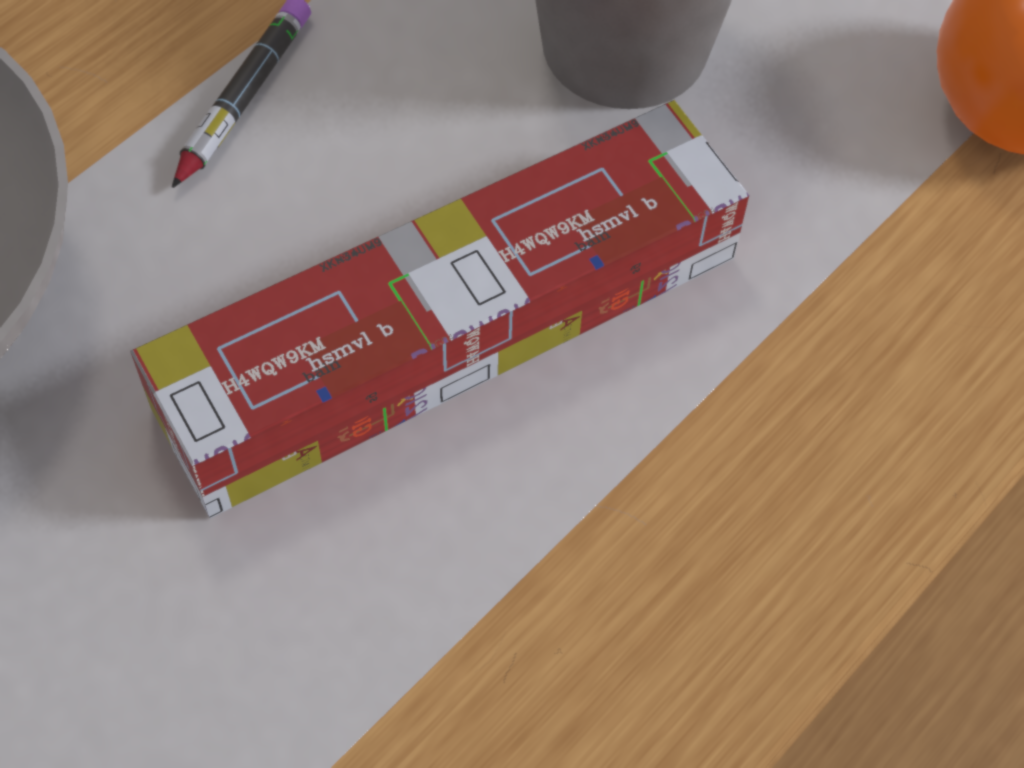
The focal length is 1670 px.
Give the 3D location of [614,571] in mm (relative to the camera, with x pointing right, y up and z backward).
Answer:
(32, -59, -530)

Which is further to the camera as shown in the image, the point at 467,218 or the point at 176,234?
the point at 176,234

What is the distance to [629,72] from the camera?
0.596 m

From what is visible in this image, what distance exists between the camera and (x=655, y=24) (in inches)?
22.35

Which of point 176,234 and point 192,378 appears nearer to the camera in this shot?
point 192,378

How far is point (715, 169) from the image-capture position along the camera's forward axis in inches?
21.96

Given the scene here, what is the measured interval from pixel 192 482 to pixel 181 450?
23 millimetres

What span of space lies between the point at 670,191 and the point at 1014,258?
0.433ft

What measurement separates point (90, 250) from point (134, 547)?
11.6 cm

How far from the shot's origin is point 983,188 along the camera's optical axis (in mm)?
605

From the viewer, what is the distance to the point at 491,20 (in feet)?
2.096

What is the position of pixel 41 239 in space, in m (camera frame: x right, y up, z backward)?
(-0.156, 0.048, -0.554)

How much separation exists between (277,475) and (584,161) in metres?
0.145

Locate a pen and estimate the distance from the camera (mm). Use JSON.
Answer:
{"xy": [241, 89], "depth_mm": 608}

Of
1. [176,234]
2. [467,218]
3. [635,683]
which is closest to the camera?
[635,683]

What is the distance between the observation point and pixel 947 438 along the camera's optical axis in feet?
1.822

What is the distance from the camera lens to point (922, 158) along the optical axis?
0.611m

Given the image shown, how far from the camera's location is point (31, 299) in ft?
1.692
